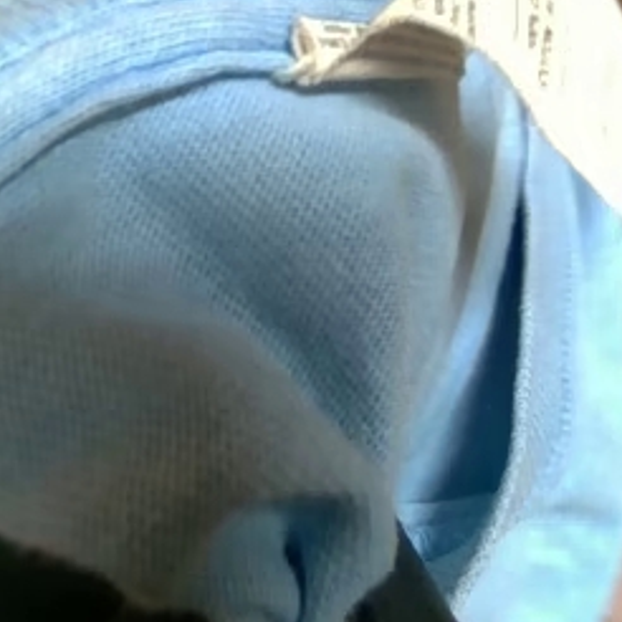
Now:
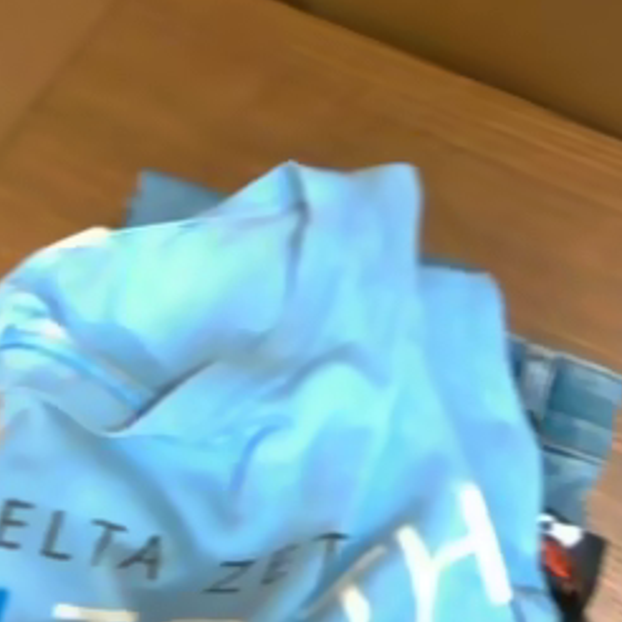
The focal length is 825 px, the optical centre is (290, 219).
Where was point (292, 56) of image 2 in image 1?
hidden
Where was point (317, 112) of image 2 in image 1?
hidden
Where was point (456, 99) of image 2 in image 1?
hidden
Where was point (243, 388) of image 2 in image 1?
hidden
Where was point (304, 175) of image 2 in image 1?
hidden
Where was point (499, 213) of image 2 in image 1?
hidden
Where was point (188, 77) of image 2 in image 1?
out of view
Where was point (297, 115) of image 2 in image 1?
hidden
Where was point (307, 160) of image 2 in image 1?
hidden
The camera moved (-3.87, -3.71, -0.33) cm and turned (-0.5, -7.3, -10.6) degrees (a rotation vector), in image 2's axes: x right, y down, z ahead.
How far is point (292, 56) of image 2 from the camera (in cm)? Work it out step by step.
Match in image 1: hidden, so can't triangulate
Depth ≈ 52.8 cm
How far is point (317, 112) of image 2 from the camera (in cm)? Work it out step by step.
Match in image 1: hidden, so can't triangulate
Depth ≈ 50.9 cm
